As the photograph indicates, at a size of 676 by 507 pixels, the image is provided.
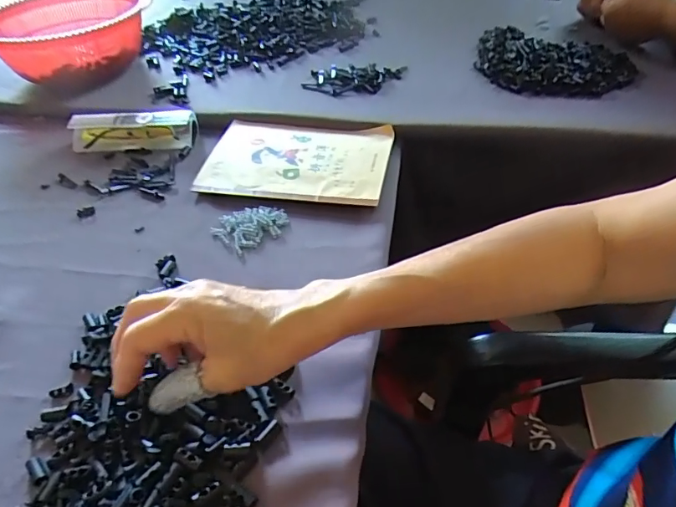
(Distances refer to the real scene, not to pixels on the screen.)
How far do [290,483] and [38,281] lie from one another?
12.40 inches

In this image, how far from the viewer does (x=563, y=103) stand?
0.611 m

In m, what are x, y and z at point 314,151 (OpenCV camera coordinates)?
(-0.028, -0.120, 0.559)

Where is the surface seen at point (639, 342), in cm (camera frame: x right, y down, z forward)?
(24.4, 7.2, 38.3)

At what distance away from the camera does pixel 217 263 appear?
0.455 meters

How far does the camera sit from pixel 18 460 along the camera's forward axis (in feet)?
1.079

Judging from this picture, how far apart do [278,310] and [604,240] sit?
221 millimetres

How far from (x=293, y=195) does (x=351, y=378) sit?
226mm

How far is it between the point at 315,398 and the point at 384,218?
0.664 ft

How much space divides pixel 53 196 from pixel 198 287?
0.372 meters

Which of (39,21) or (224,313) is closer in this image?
(224,313)

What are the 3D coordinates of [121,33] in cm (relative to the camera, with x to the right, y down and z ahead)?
(-30.3, -30.9, 66.4)

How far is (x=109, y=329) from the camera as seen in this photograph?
0.395 metres

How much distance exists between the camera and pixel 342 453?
31.9 centimetres

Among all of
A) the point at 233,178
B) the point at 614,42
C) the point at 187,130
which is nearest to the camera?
the point at 233,178

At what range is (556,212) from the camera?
0.339 metres

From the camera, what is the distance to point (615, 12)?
68.5 centimetres

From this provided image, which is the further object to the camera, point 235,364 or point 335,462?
point 335,462

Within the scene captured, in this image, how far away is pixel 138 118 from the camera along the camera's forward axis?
1.979ft

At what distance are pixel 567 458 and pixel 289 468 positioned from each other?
26.0 centimetres

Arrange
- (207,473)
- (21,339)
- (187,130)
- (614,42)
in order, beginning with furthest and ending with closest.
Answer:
(614,42) → (187,130) → (21,339) → (207,473)

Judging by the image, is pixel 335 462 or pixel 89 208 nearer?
pixel 335 462

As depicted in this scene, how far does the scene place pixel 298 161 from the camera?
0.549 m
